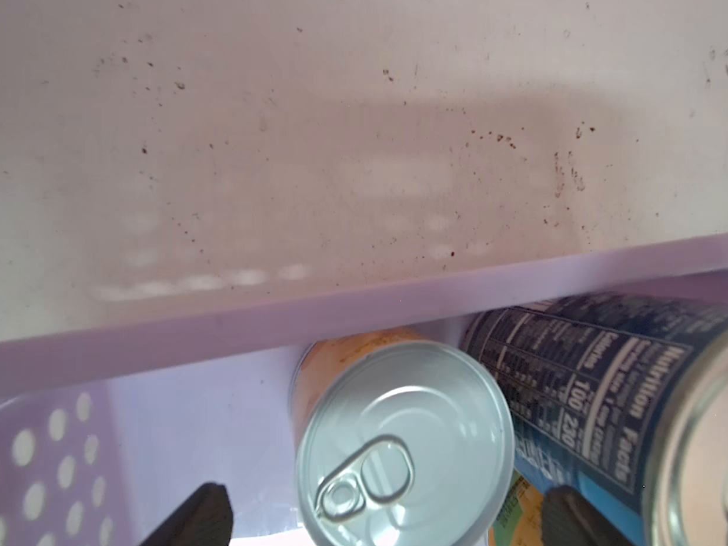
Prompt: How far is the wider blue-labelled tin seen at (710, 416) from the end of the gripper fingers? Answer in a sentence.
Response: The straight-line distance between the gripper tips and the wider blue-labelled tin seen at (710, 416) is 0.083 meters.

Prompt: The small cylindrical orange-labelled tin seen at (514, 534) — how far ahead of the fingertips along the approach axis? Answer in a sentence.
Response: Measured along the approach axis, the fingertips are short of the small cylindrical orange-labelled tin seen at (514, 534) by 0.054 meters.

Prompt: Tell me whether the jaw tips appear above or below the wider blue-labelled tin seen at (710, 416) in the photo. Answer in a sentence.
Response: In the photo, the jaw tips are below the wider blue-labelled tin seen at (710, 416).

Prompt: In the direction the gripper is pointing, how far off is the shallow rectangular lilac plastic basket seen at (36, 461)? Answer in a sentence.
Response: Depth-wise, along the approach, the shallow rectangular lilac plastic basket lies in front of the fingers by 0.015 meters.

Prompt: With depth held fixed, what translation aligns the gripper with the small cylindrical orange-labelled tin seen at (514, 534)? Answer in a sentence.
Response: Lining up the fingers on the small cylindrical orange-labelled tin seen at (514, 534) means moving them 0.062 meters right and 0.094 meters down.

